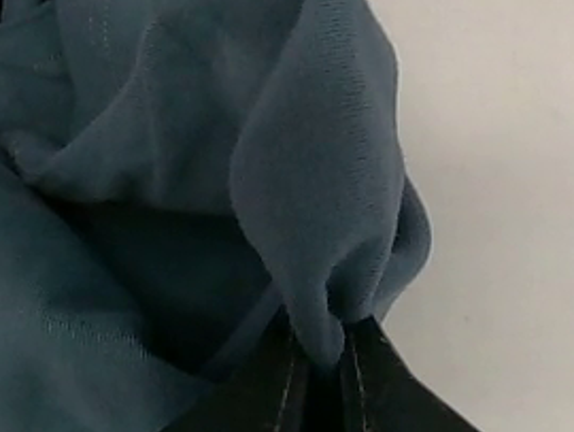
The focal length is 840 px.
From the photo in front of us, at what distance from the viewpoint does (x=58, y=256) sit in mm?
210

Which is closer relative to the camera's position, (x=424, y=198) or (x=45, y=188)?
(x=45, y=188)

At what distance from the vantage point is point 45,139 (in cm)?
24.1

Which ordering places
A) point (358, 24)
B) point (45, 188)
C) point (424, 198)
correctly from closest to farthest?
1. point (358, 24)
2. point (45, 188)
3. point (424, 198)

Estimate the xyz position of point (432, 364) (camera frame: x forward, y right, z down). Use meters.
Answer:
(0.313, 0.055, 0.056)

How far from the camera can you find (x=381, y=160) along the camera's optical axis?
12.6 centimetres

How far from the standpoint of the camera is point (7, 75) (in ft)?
0.805

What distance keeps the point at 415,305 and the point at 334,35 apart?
0.648 feet

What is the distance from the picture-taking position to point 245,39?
152mm

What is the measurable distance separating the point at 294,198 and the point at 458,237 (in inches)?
7.70

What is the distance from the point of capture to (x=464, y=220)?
313mm

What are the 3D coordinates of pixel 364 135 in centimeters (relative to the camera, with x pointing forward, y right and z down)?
(12.5, 1.2, -1.2)

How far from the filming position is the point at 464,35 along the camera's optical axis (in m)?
0.308

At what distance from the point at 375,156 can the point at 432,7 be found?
195mm

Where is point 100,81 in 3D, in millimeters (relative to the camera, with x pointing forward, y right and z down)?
(235, -51, -37)

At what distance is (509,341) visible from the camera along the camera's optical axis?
0.322 metres

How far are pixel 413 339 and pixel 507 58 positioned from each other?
0.366ft

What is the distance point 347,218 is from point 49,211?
0.392 feet

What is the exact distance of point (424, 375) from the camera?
1.027 feet

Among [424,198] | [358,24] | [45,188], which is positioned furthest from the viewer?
[424,198]

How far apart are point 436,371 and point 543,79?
119 mm

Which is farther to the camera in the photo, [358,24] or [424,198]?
[424,198]
